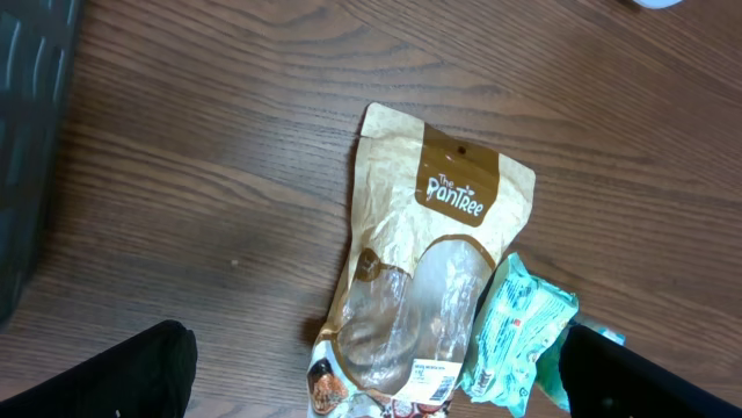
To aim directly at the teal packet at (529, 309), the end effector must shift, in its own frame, down.
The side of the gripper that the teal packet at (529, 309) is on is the right.
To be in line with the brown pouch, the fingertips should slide 49 mm to the right.
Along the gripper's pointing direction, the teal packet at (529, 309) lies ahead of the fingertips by 161 mm.
